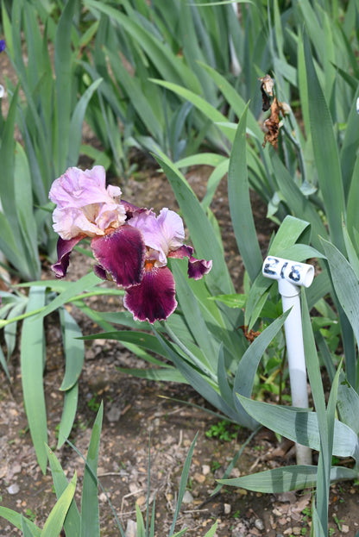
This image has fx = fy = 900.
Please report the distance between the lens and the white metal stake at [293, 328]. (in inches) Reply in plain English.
Relative to the camera, the white metal stake at [293, 328] sits at a depth of 47.7 in.
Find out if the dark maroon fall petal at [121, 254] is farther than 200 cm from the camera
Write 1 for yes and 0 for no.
0
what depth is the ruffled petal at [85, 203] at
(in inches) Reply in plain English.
The camera is separated from the ruffled petal at [85, 203] by 40.9 in.
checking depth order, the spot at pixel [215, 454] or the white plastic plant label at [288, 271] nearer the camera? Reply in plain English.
Comparing the spot at pixel [215, 454] and the white plastic plant label at [288, 271], the smaller distance from the camera belongs to the white plastic plant label at [288, 271].
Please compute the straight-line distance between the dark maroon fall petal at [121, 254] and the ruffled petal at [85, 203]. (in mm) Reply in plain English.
A straight line from the dark maroon fall petal at [121, 254] to the ruffled petal at [85, 203] would be 72 mm long.
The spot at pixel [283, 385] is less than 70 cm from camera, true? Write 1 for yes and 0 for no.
0
